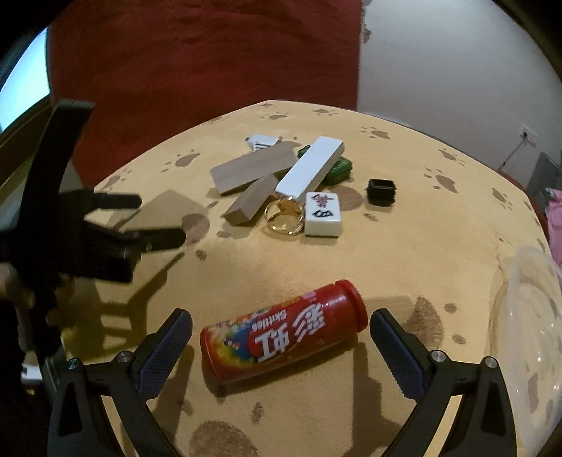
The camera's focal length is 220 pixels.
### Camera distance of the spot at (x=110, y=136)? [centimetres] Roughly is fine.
27 centimetres

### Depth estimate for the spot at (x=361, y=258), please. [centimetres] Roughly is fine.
16 centimetres

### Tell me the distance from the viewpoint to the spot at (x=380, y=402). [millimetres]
94 millimetres

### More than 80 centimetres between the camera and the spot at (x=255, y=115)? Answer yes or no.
No

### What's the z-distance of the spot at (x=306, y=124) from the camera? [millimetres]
368 millimetres

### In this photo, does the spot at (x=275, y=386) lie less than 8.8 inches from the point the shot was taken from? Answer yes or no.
Yes

